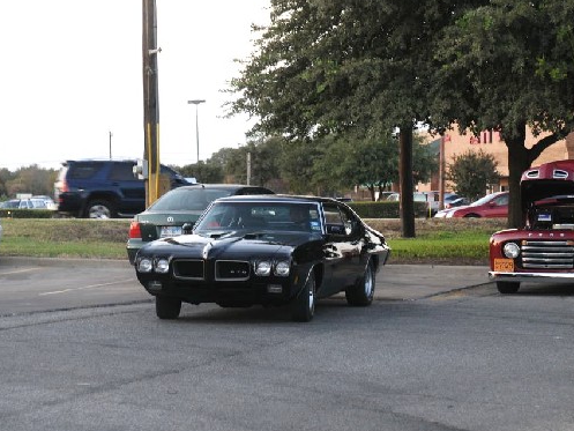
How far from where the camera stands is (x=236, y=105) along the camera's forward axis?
26377 millimetres

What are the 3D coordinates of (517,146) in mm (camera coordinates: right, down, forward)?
(4979, -1494, 24765)

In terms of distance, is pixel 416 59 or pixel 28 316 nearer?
pixel 28 316

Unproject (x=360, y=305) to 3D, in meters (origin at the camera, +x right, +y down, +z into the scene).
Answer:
(0.94, 1.14, 14.56)

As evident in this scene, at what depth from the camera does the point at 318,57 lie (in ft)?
75.8

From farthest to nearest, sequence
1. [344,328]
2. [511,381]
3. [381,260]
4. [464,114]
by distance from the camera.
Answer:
[464,114] → [381,260] → [344,328] → [511,381]

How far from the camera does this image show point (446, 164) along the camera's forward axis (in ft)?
227

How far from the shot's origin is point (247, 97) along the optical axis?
26178 millimetres

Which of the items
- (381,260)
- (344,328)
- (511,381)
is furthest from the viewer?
(381,260)

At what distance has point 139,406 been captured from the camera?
7596 millimetres

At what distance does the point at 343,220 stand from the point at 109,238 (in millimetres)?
13336

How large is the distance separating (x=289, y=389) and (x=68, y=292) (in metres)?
8.37

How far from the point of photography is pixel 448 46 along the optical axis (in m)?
20.7

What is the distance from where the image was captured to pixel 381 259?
1531 centimetres

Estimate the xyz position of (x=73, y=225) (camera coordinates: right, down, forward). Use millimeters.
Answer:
(-5143, 250, 27460)

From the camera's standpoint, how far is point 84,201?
33214mm

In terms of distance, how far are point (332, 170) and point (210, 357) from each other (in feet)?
164

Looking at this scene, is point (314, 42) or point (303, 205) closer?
point (303, 205)

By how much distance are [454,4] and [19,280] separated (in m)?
9.44

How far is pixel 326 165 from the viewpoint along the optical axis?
60.2 m

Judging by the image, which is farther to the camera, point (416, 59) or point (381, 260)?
point (416, 59)

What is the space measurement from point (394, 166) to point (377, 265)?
146ft

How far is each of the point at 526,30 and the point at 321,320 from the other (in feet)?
30.1
